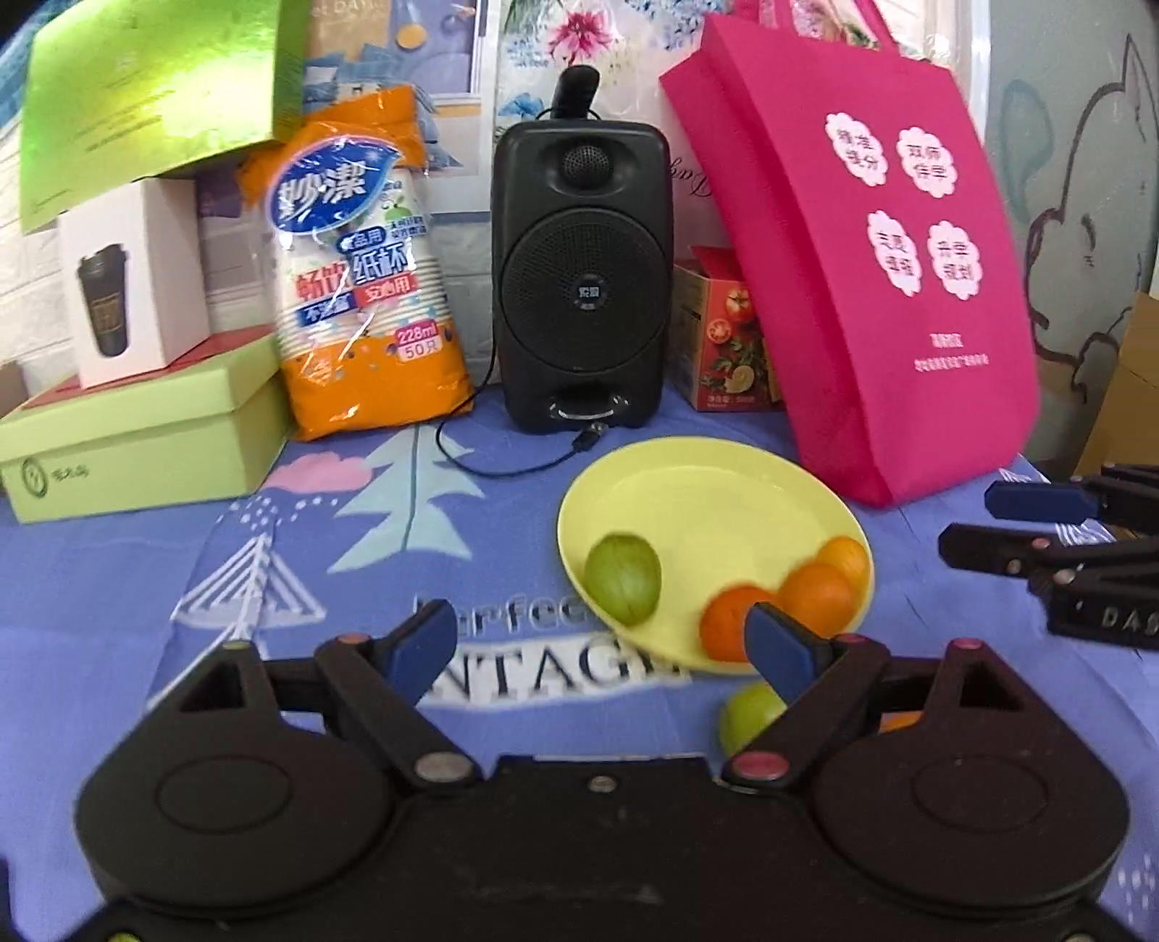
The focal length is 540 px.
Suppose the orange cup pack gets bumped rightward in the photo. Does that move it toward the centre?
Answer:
Yes
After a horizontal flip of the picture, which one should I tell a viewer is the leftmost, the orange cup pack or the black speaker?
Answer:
The black speaker
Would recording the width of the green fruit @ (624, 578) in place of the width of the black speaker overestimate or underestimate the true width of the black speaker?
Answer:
Underestimate
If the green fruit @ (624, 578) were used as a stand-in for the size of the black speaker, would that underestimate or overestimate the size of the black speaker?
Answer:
Underestimate
